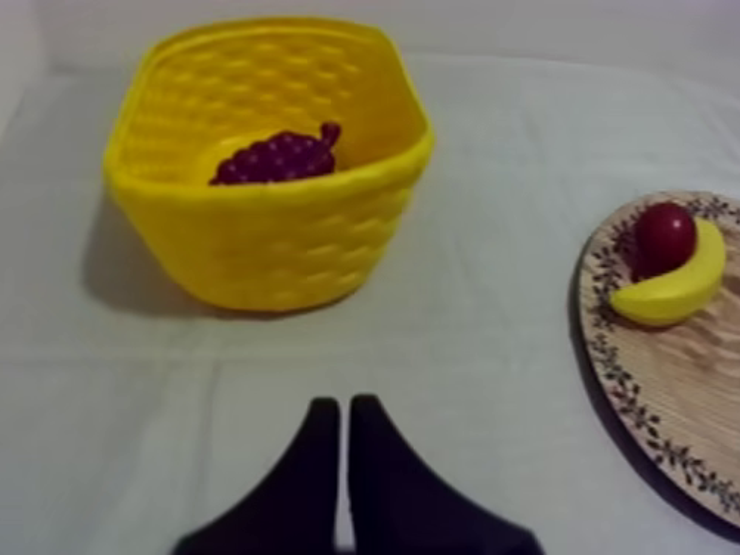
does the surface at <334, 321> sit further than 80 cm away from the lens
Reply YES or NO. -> NO
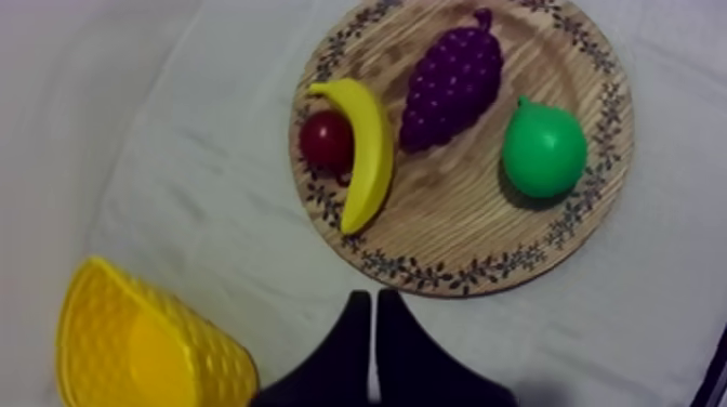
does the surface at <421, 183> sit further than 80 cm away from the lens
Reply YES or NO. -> NO
